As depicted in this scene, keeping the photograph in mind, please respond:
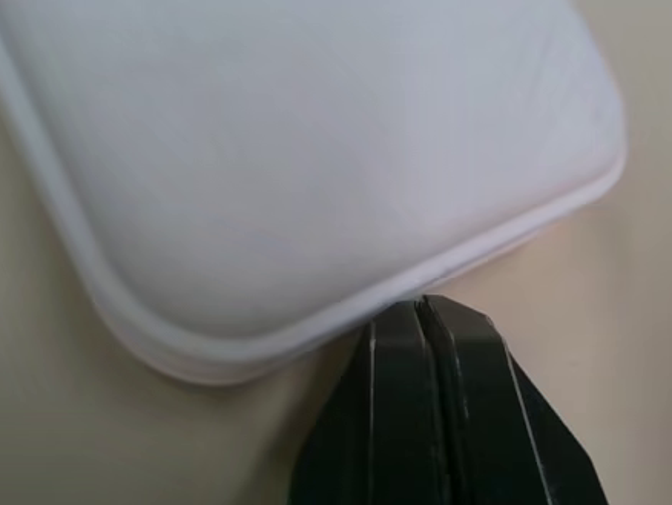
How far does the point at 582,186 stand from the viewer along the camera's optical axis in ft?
0.334

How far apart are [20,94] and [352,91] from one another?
0.138 ft

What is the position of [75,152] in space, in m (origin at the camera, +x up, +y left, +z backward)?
(0.012, 0.032, -0.077)

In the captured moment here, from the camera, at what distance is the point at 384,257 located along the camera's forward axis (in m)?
0.081

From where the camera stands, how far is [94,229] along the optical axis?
3.02 inches

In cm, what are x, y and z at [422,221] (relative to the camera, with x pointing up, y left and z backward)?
(0.4, -1.2, -8.4)

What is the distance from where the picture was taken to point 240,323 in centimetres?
7.6

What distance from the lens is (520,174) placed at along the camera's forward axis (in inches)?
3.76

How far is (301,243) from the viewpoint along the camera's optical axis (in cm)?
7.9

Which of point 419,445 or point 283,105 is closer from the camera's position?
point 419,445

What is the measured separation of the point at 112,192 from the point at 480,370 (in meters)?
0.049

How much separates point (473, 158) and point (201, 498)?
2.41 inches

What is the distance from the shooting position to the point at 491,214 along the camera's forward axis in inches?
3.60

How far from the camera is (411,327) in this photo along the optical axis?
0.236ft

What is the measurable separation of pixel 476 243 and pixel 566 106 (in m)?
0.031

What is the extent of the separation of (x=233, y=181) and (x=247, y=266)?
11 mm

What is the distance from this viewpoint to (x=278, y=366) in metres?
0.078

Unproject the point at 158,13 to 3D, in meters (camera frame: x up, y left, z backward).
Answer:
(0.031, 0.023, -0.082)

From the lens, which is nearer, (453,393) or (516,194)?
(453,393)
